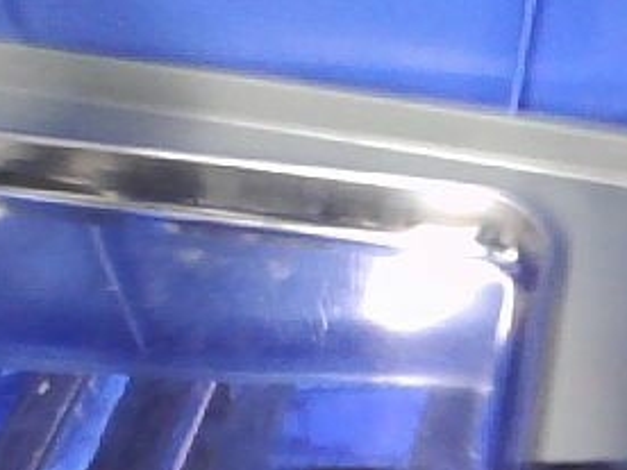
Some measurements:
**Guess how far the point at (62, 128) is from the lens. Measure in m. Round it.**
0.40 m

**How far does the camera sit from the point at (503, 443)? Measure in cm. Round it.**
31 cm

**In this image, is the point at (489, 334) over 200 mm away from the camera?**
Yes

